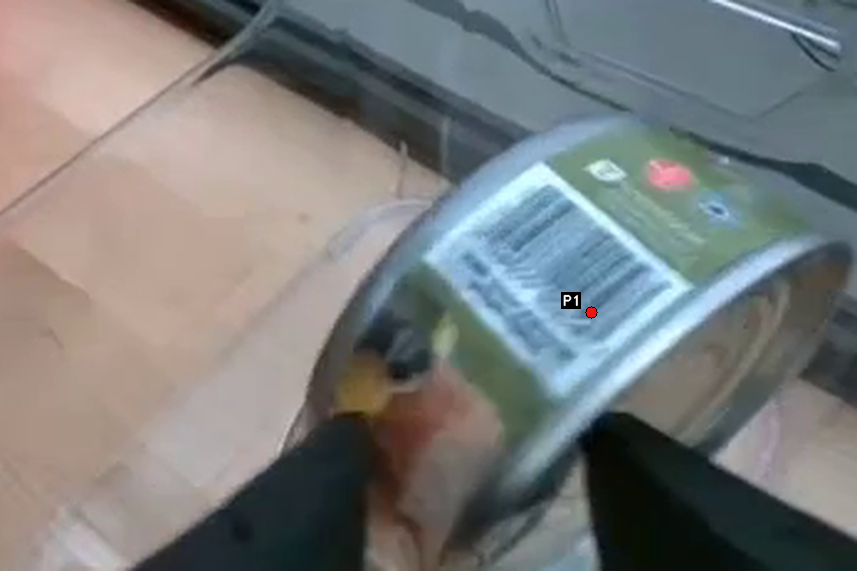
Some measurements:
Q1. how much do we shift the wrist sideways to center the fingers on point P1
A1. Approximately 1.2 cm right.

